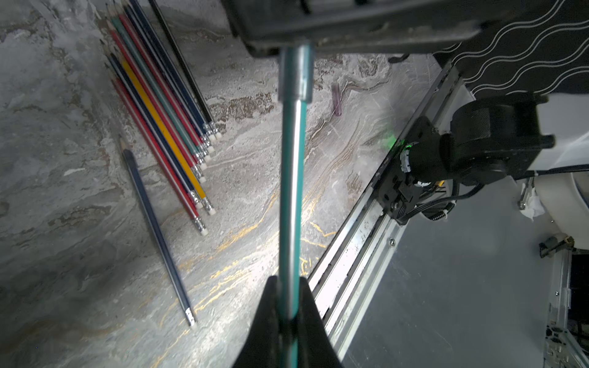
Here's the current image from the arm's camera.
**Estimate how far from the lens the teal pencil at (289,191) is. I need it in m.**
around 0.068 meters

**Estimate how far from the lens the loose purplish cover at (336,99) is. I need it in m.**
around 0.315 meters

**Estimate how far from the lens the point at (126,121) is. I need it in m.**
around 0.202 meters

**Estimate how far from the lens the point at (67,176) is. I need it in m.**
around 0.178 meters

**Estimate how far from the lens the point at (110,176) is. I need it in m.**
around 0.189 meters

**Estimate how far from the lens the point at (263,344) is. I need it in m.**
around 0.060 meters

